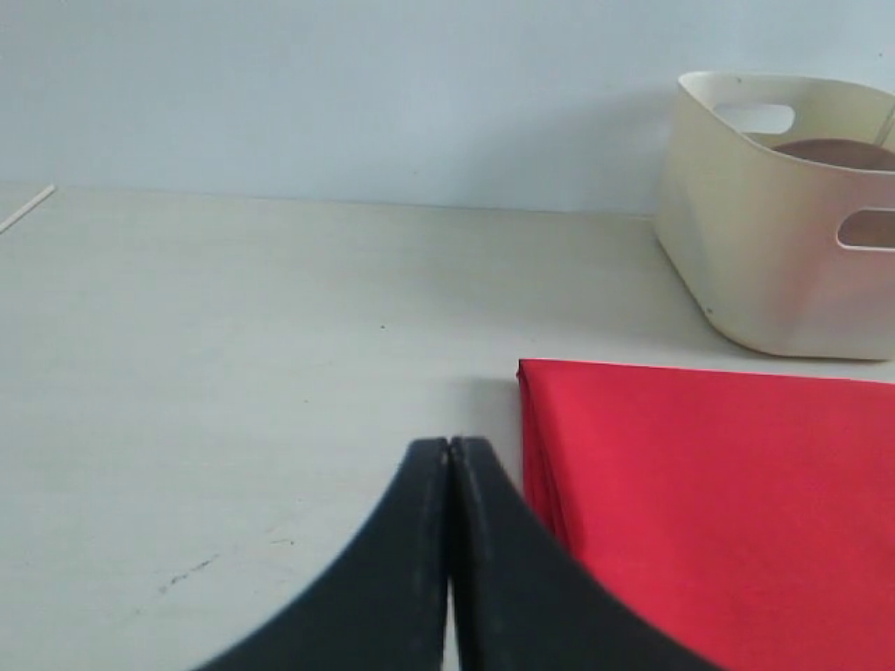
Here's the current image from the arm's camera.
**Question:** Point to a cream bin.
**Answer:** [783, 238]

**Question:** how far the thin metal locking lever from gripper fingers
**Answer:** I can't spot any thin metal locking lever.

